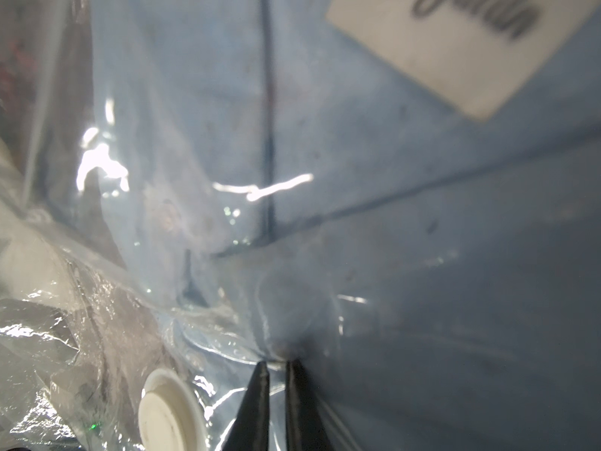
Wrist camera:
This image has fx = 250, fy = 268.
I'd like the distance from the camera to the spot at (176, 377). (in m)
Approx. 0.131 metres
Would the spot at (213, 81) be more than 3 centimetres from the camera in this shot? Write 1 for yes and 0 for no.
1
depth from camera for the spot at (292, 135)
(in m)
Approx. 0.059 metres
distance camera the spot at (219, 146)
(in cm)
Approx. 6.5 centimetres
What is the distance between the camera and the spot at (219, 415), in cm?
Approx. 11.9 centimetres
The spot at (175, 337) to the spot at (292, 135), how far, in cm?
Approx. 11.8 centimetres
